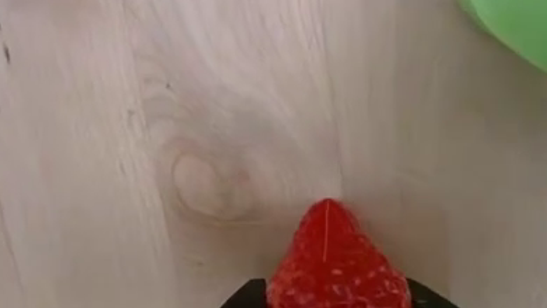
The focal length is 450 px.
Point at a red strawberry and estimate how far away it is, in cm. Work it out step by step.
Position in the image: (337, 294)
Endpoints: (270, 281), (405, 281)
Apparent size = 405 - 270 = 135 px
Physical size ≈ 2.4 cm
Distance = focal length * physical size / apparent size = 450 * 2.4 / 135 = 8.0 cm
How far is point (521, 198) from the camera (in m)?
0.093
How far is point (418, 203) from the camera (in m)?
0.097
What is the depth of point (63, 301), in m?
0.119
